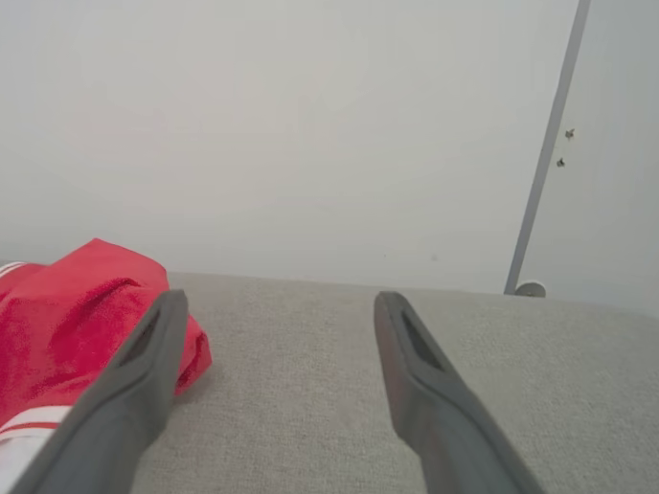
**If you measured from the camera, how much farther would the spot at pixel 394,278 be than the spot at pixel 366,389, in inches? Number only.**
12.9

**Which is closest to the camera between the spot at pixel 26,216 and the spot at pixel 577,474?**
spot at pixel 577,474

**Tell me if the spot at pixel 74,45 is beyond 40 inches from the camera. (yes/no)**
No

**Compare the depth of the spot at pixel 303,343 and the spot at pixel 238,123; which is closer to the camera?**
spot at pixel 303,343

